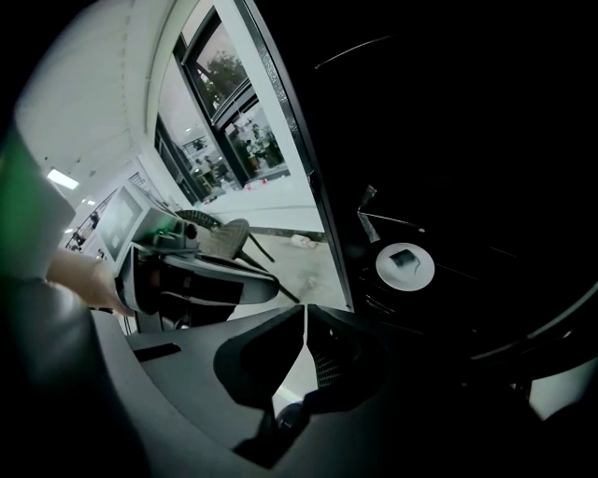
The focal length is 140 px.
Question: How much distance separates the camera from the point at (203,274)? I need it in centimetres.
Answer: 9.0 centimetres

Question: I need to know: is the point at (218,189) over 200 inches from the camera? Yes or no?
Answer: No

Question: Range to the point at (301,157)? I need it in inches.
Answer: 6.9 inches

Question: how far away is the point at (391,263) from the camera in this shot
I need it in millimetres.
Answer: 325 millimetres

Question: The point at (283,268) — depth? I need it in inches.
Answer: 33.1 inches

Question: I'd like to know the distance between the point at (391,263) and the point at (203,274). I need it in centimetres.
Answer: 37.7 centimetres

